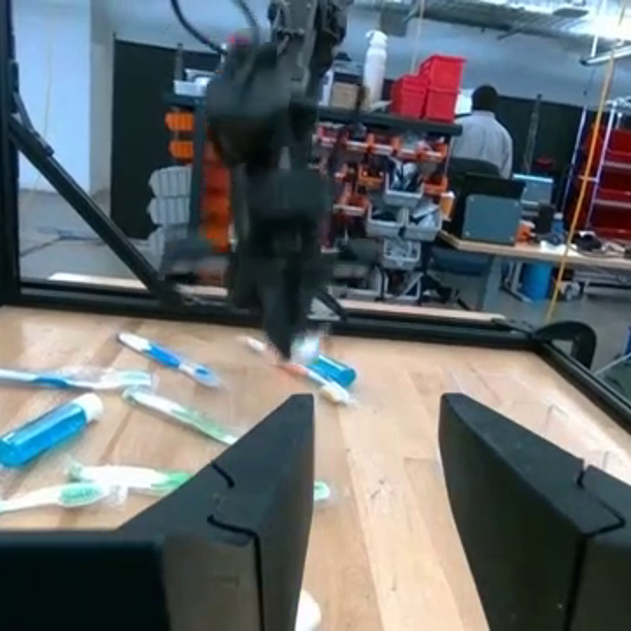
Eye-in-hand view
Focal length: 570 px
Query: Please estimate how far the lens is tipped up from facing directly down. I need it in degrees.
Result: about 72°
